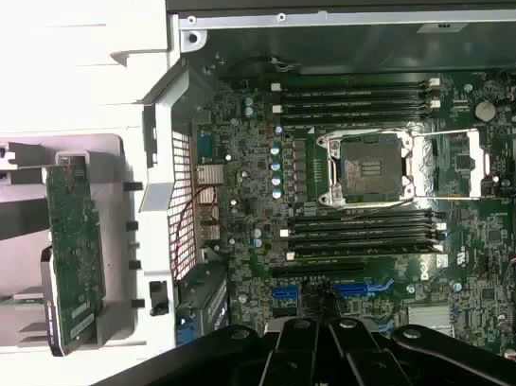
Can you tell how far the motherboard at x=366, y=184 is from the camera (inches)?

Its depth is about 14.1 in.

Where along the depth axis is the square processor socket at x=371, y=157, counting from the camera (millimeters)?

Its depth is about 358 mm.

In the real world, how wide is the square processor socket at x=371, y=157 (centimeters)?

My estimate is 5.9 cm.

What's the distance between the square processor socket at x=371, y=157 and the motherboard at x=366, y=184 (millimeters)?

It's about 26 mm.

